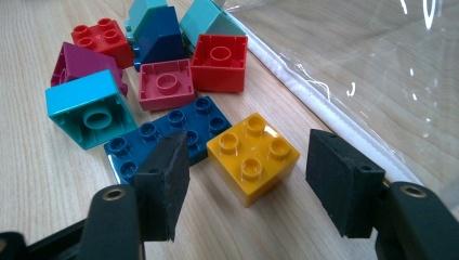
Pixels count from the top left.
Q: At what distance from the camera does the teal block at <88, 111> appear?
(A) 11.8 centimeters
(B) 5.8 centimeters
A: (A) 11.8 centimeters
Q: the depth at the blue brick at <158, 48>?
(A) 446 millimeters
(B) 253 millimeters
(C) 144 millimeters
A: (C) 144 millimeters
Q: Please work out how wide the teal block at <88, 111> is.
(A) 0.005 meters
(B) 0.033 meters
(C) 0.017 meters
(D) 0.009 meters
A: (B) 0.033 meters
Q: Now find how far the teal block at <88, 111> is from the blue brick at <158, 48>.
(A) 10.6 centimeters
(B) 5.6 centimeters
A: (B) 5.6 centimeters
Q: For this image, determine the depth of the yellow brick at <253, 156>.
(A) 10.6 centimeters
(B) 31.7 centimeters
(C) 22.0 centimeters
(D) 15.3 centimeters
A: (A) 10.6 centimeters
